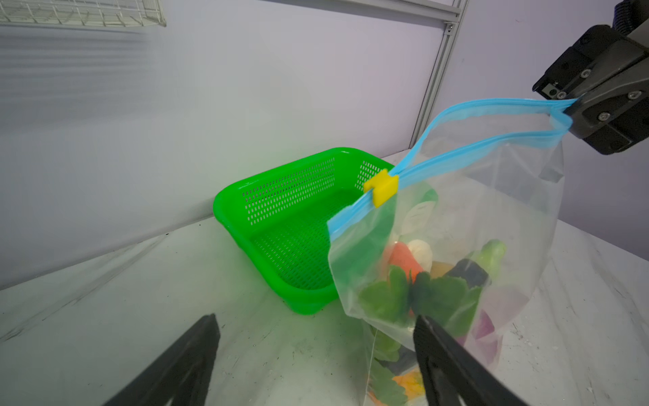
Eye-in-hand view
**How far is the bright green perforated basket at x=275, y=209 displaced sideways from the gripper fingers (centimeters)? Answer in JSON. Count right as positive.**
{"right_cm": -8.3}

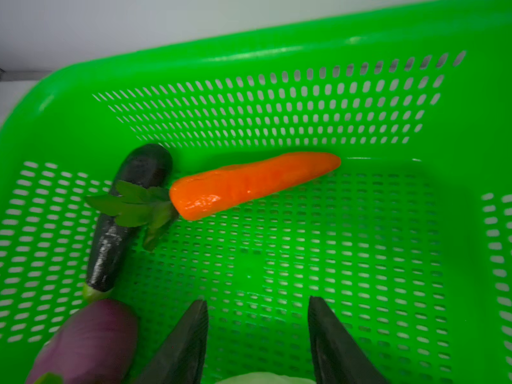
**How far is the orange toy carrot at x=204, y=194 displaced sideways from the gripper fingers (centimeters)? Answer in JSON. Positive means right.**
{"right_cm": -3.8}

